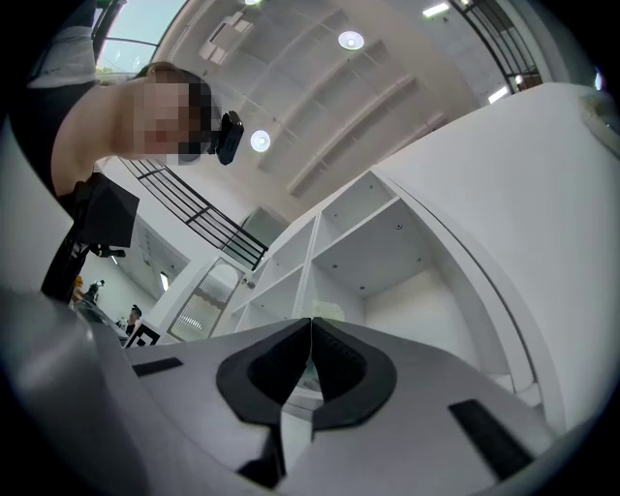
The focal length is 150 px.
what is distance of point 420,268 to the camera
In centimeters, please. The range from the camera to point 420,268 is 35.1cm.
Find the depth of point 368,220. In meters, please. From where the picture was taken, point 368,220 is about 0.293m away.
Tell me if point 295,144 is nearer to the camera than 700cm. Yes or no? yes
